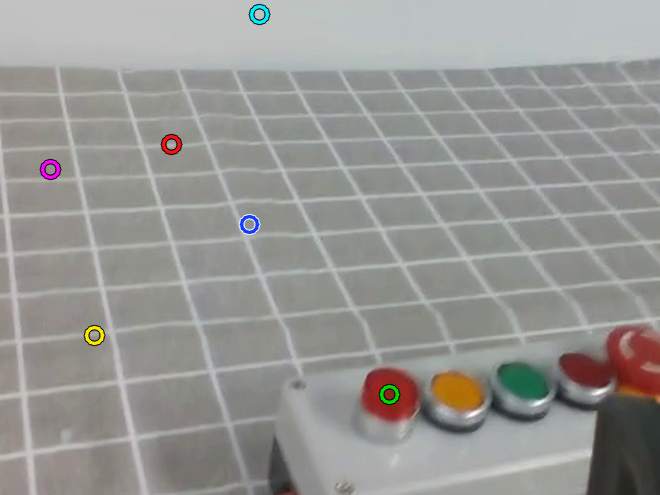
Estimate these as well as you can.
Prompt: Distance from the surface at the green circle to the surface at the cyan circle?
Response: 46.0 centimeters

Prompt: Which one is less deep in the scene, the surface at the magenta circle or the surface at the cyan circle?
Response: The surface at the magenta circle

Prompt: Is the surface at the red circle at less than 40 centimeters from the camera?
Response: No

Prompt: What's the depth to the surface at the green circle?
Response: 37.4 centimeters

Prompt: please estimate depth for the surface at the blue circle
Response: 60.0 centimeters

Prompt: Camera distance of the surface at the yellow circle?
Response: 49.7 centimeters

